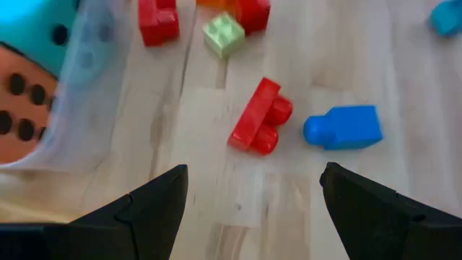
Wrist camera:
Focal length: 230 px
If you widened the canvas to add room next to the blue block at (345, 128) on the side away from the red block at (258, 118), which edge would you extend, left or right?
right
If things can only be pushed rightward in the camera's view, which of the red block at (258, 118) or the blue block at (345, 128) should be pushed to widen the gap between them?
the blue block
